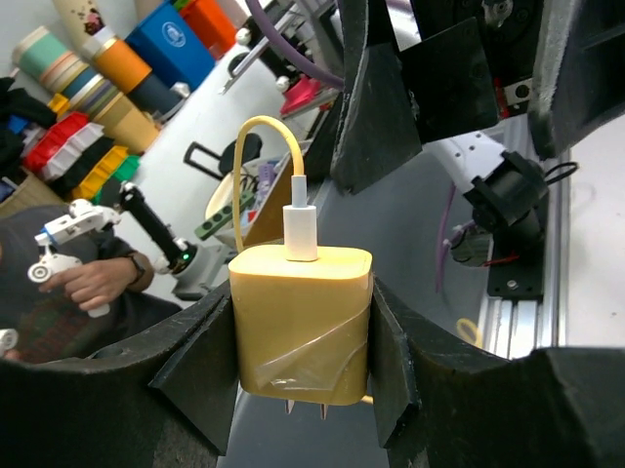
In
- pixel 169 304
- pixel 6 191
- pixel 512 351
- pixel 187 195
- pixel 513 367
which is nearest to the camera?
pixel 513 367

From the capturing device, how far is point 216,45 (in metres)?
2.574

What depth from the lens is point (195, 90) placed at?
2490mm

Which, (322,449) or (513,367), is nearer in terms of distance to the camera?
(513,367)

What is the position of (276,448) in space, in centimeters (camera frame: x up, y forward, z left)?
(-33.3, 58.4, 6.6)

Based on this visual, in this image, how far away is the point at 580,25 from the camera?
0.102m

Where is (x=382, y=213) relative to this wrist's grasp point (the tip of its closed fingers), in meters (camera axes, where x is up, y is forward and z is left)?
(0.057, 0.638, -0.133)

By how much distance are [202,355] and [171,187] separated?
2.189 meters

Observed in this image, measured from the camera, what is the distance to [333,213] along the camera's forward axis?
89.4cm

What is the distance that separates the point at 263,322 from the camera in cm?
11.0

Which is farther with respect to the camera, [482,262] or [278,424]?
[278,424]

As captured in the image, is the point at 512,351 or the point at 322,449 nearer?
the point at 512,351

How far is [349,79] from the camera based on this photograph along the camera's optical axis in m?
0.173

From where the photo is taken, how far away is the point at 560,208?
54.8 centimetres

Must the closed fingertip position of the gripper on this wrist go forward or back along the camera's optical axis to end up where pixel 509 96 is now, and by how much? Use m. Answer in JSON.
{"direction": "forward", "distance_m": 0.029}

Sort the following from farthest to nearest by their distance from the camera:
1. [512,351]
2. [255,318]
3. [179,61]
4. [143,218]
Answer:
[179,61], [143,218], [512,351], [255,318]

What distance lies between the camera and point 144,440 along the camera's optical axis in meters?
0.065

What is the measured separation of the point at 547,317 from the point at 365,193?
0.474 metres

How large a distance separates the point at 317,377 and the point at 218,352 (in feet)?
0.102

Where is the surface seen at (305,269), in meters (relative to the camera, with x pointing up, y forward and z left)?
(-0.010, 0.107, 0.004)

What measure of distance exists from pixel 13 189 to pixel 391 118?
6.954 ft

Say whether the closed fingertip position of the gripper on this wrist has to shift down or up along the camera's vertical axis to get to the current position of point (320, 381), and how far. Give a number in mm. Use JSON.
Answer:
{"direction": "down", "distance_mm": 26}

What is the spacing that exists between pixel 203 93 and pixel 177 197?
2.608 ft

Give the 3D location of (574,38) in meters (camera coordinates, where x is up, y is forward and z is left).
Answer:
(0.051, 0.100, -0.067)

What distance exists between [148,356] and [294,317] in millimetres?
46

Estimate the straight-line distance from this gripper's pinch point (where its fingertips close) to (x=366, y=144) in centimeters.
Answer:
6.4

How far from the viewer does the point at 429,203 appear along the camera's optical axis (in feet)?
2.360
